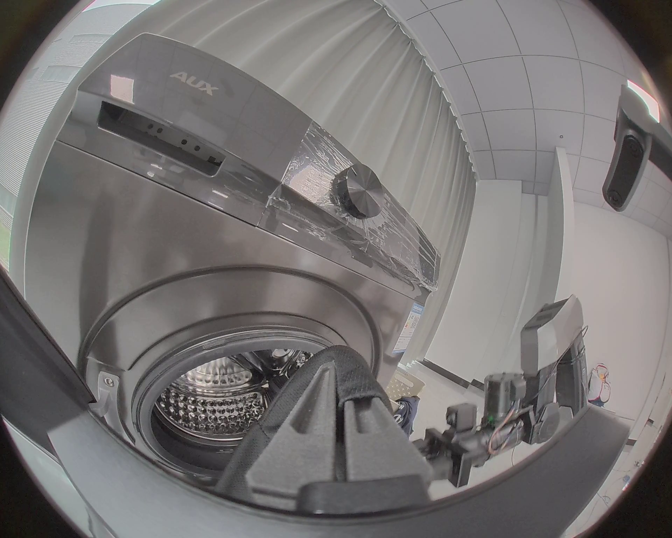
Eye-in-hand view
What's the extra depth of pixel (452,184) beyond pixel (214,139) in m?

1.48 m.

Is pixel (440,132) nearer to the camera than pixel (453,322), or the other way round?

Pixel (440,132).

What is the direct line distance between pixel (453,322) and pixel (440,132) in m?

2.13 m.

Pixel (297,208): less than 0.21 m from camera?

Yes.

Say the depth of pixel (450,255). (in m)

1.87 m.

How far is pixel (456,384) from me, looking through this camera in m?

1.70 m.

